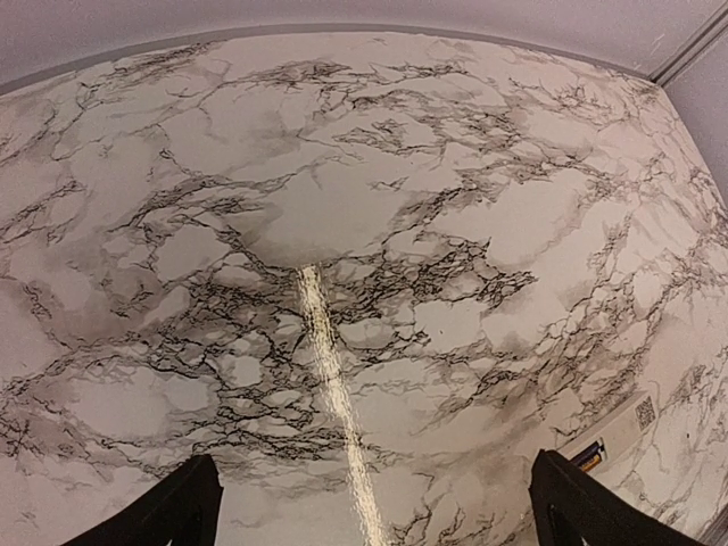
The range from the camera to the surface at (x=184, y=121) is 296 mm.
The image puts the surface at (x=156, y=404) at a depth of 227 mm.
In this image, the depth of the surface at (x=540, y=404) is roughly 291 mm.
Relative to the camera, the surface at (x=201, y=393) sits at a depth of 238 mm.
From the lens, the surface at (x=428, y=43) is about 398 mm away.
